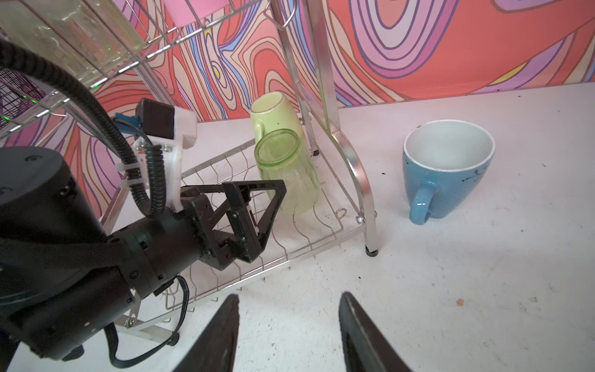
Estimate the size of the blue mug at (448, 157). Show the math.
Real span ≈ 10.0 cm
Endpoints: (443, 119), (455, 206)
Apparent span = √((455 - 443)² + (206 - 119)²) = 88 px
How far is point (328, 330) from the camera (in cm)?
24.7
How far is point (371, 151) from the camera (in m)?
0.402
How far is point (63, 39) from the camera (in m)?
0.146
